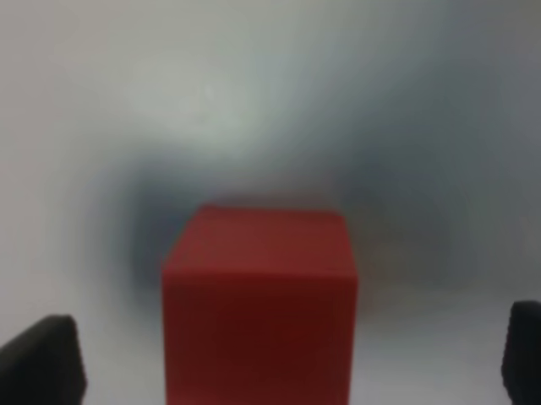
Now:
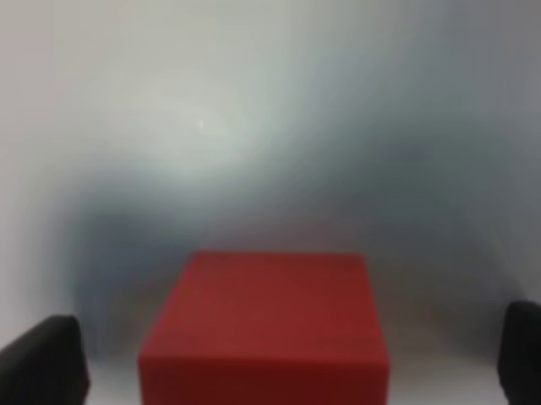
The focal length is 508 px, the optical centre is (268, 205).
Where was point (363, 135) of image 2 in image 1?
[343, 108]
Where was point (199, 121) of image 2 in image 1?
[206, 92]
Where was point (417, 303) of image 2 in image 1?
[385, 254]
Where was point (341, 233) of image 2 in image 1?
[323, 192]
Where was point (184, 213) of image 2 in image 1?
[190, 171]
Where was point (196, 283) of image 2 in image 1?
[200, 226]
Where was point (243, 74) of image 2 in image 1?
[244, 53]
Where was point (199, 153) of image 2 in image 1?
[204, 120]
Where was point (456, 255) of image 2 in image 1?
[418, 212]
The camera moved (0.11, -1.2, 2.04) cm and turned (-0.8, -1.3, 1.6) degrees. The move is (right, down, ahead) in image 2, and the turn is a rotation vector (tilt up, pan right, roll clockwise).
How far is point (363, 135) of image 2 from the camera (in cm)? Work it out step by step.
Same point in image 1: (343, 108)
Lens distortion: small
Corrected for the turn = (343, 108) rotated by (0.8, 1.3, -1.6) degrees = (352, 98)
Shift in y = 98 - 135 = -37 px
Pixels from centre = 98 - 205 = -107 px
Depth = (focal length * move down - pixels from centre * move ahead) / shift = (508 * (-1.2) - (-107) * 2.04) / (-37) = (-609.6 - (-218.28)) / (-37) = -391.32 / (-37) = 10.6 cm
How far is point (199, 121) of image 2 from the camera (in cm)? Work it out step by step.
Same point in image 1: (206, 92)
Lens distortion: small
Corrected for the turn = (206, 92) rotated by (0.8, 1.3, -1.6) degrees = (214, 86)
Shift in y = 86 - 121 = -35 px
Pixels from centre = 86 - 205 = -119 px
Depth = (focal length * move down - pixels from centre * move ahead) / shift = (508 * (-1.2) - (-119) * 2.04) / (-35) = (-609.6 - (-242.76)) / (-35) = -366.84 / (-35) = 10.5 cm
